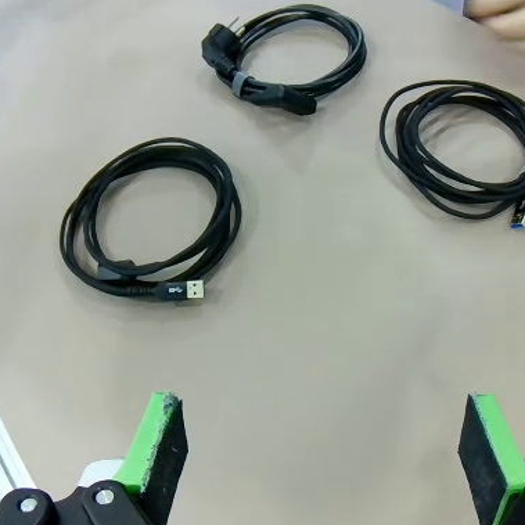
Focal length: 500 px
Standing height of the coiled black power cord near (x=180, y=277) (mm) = 20
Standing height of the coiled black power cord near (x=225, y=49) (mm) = 35
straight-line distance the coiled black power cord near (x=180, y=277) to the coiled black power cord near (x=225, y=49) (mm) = 241
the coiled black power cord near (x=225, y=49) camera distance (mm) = 453
